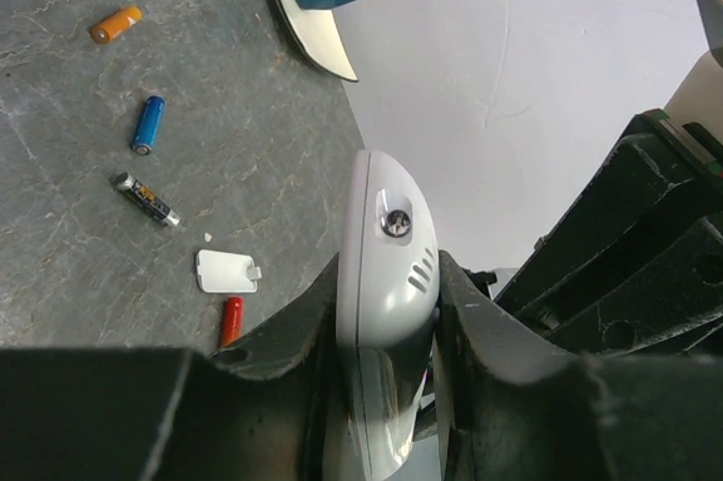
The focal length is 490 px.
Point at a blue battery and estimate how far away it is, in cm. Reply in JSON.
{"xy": [147, 132], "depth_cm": 28.7}
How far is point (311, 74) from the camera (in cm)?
62.5
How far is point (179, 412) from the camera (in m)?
0.033
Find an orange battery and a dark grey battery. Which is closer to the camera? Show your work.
Orange battery: at (124, 19), depth: about 29.6 cm
Dark grey battery: at (124, 182), depth: about 26.0 cm
Compare the depths: 26.0 < 29.6
Closer: dark grey battery
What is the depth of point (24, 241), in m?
0.207
